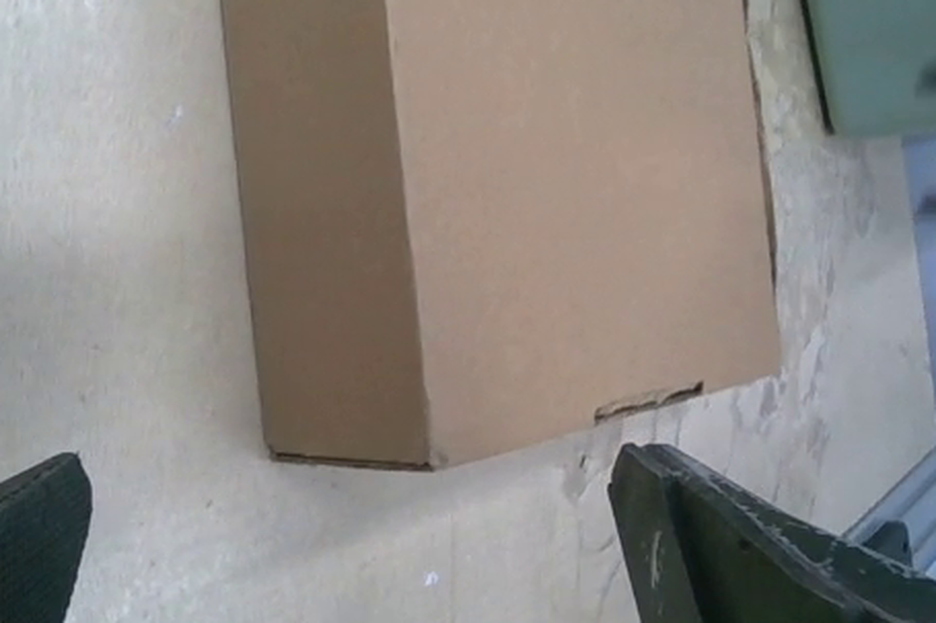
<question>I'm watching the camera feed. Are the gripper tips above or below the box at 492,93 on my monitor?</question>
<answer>below</answer>
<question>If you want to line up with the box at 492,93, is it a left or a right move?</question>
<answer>right</answer>
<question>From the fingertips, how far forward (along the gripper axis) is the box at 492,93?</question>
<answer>98 millimetres</answer>
